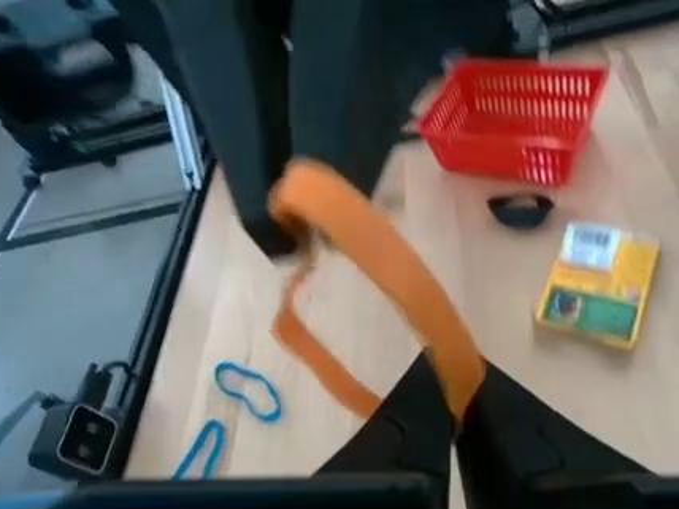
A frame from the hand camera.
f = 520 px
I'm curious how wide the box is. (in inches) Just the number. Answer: 2.8
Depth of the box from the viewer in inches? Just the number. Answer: 15.2
